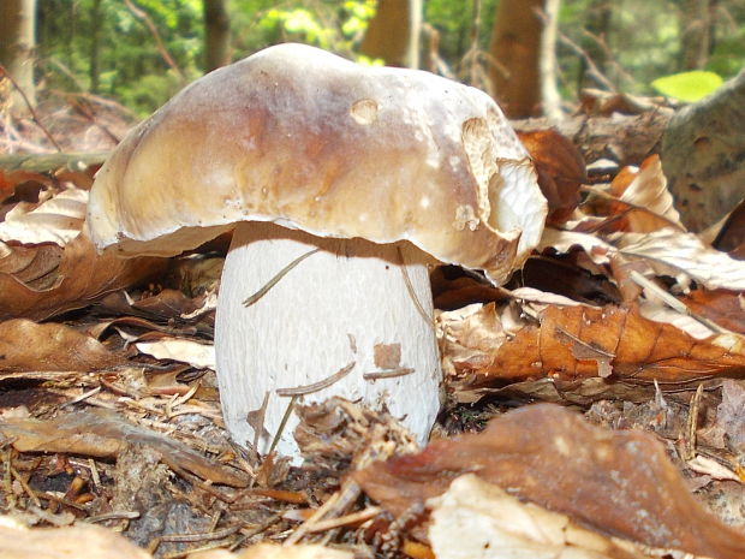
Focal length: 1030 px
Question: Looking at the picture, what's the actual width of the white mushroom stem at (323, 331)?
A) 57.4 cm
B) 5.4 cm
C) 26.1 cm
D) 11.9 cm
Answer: B

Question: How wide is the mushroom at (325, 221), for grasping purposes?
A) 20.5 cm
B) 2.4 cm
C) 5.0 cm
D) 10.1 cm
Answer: D

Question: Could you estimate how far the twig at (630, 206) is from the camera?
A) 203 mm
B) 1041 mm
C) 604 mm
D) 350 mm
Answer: D

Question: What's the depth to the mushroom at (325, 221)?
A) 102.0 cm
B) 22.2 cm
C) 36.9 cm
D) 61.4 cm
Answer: B

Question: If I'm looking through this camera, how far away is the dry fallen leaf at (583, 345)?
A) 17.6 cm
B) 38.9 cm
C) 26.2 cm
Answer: C

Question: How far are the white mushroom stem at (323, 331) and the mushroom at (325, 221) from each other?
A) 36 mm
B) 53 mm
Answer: A

